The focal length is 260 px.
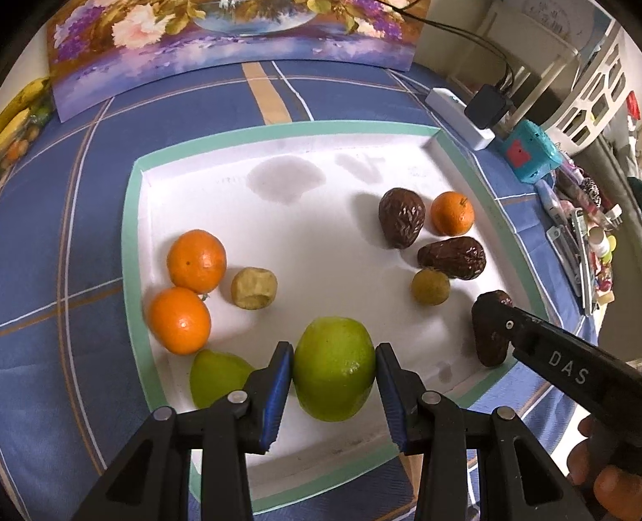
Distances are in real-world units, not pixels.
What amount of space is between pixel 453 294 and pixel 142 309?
0.215 m

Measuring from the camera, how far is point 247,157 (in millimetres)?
192

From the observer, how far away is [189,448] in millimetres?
59

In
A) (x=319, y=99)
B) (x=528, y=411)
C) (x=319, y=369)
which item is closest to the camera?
(x=319, y=369)

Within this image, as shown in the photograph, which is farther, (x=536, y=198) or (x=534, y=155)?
(x=536, y=198)

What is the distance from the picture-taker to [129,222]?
0.128m

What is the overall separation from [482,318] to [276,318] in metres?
0.139

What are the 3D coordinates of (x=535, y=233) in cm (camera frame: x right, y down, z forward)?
(29.0, -4.3, 25.9)

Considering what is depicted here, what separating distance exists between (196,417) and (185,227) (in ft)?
0.430

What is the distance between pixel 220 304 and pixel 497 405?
228mm

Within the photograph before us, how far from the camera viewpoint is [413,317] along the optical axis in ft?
0.550

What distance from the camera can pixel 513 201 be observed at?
26.9 centimetres

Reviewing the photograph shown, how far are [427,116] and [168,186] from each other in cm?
33.2

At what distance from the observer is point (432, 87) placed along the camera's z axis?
0.375m

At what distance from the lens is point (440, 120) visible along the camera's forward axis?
1.019 ft

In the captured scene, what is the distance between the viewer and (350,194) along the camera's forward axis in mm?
201

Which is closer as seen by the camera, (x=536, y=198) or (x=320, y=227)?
(x=320, y=227)

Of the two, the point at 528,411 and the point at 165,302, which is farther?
the point at 528,411

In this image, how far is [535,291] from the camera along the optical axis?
17.7cm

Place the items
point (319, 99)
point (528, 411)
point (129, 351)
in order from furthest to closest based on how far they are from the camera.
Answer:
point (319, 99), point (528, 411), point (129, 351)

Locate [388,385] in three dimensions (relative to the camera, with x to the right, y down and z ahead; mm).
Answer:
(26, 47, 87)

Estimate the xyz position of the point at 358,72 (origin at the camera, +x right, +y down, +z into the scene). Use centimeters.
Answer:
(5.5, -29.3, 31.8)

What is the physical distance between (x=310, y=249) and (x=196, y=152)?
4.56 inches
